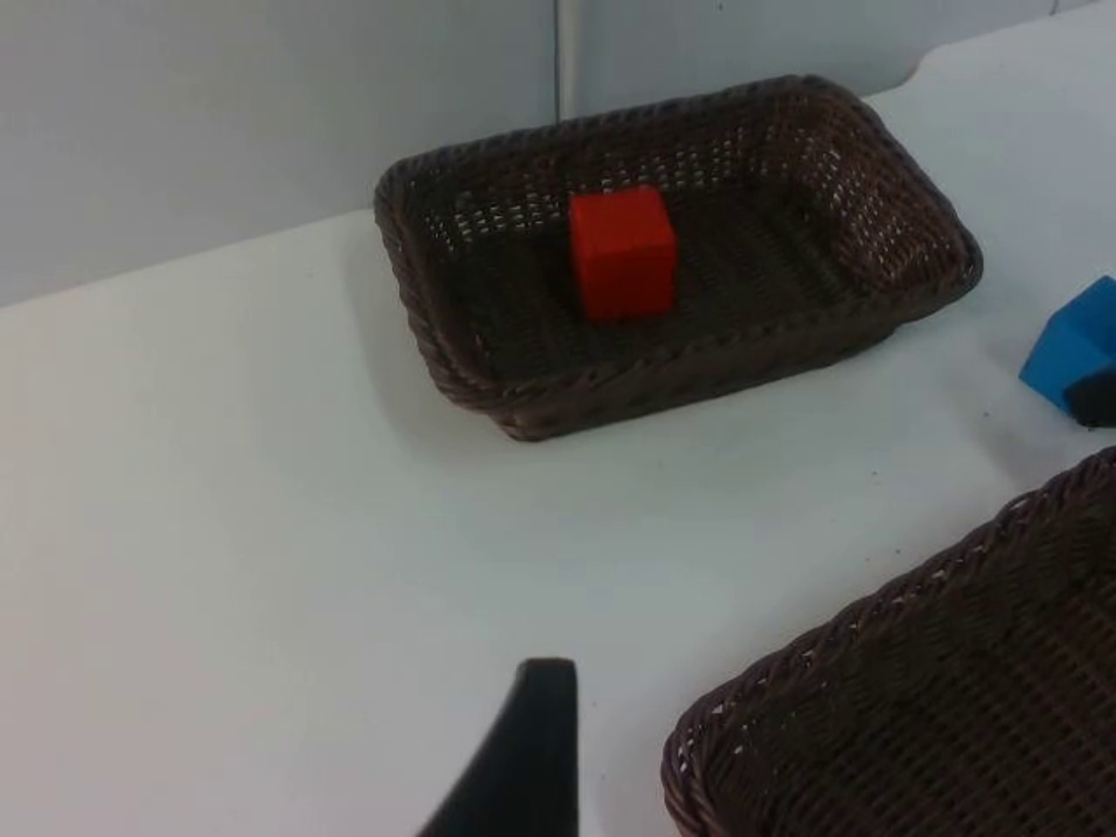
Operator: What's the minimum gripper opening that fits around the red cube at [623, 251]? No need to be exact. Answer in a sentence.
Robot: Side to side, the width of the red cube at [623, 251] is about 56 millimetres.
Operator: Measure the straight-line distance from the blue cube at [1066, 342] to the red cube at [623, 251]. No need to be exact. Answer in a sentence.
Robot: Measured in 3D, the distance from the blue cube at [1066, 342] to the red cube at [623, 251] is 233 millimetres.
